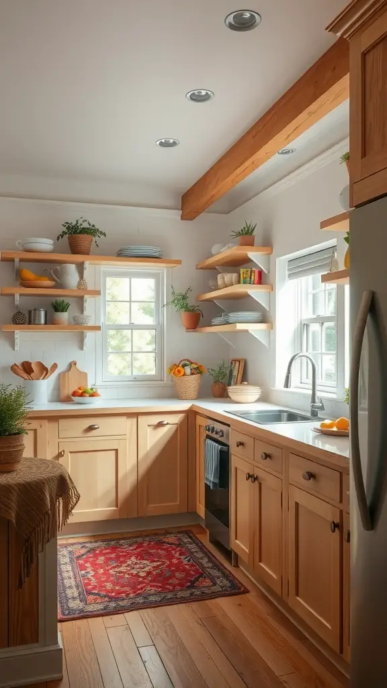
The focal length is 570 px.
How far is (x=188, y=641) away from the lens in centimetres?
262

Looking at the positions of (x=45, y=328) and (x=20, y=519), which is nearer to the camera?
(x=20, y=519)

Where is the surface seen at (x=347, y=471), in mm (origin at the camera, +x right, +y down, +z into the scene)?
(593, 492, 2176)

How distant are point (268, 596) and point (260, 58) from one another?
270 cm

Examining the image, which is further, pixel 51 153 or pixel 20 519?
pixel 51 153

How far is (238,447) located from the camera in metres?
3.36

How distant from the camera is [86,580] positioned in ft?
10.8

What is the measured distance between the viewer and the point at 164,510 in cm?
417

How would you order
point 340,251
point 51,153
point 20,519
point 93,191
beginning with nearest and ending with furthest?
point 20,519 < point 340,251 < point 51,153 < point 93,191

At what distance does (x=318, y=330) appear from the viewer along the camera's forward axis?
3.85 metres

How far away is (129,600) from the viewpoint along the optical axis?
303cm

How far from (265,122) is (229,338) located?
2.20m

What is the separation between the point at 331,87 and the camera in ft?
8.05

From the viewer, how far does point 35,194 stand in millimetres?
4488

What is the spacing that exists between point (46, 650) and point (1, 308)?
2750 mm

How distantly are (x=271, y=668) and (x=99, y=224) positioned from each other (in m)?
3.49

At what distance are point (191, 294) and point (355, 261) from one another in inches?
131

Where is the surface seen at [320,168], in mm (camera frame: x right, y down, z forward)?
(793, -1094, 3521)

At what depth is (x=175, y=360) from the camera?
193 inches

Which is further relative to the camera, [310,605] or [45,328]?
[45,328]

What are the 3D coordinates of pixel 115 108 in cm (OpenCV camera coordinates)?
(-43, -132, 317)

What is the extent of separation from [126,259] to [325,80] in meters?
2.34

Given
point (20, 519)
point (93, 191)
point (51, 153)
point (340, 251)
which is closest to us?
point (20, 519)
